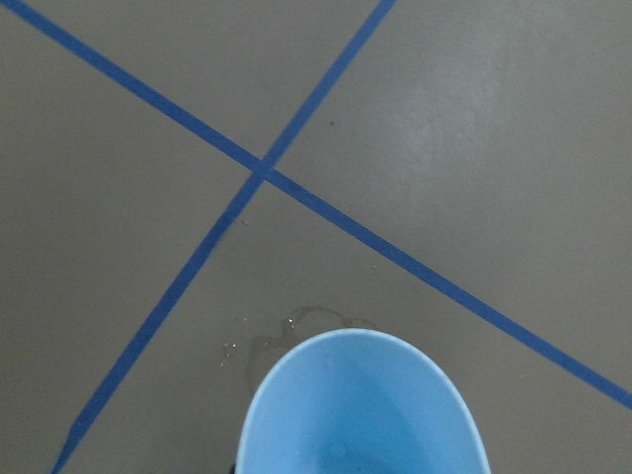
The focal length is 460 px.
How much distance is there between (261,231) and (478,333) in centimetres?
16.6

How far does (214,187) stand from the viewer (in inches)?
12.24

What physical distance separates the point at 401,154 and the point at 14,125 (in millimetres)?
264

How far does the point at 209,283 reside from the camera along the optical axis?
0.988 feet

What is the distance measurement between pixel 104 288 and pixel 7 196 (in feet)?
0.29

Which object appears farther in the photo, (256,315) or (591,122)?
(591,122)

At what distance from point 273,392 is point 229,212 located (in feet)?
0.61

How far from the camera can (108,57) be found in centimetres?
31.6

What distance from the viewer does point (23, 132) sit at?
0.30 metres

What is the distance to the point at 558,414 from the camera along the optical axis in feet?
1.03

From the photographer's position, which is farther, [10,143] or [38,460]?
[10,143]

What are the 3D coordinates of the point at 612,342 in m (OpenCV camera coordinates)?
(0.213, 0.077, 0.326)

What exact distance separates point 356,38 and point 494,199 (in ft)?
0.51

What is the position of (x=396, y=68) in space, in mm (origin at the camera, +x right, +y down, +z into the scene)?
(60, -124, 339)

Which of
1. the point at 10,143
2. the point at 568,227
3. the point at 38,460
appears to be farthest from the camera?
the point at 568,227

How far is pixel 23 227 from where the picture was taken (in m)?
0.29

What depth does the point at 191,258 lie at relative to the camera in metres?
0.30

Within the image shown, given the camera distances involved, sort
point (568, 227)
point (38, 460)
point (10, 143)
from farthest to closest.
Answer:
point (568, 227), point (10, 143), point (38, 460)

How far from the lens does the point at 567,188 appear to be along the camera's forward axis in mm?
340

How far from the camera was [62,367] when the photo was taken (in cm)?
28.4

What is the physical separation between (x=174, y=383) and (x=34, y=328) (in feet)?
0.31

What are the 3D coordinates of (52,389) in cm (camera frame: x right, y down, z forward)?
(-16.3, 9.6, 28.1)
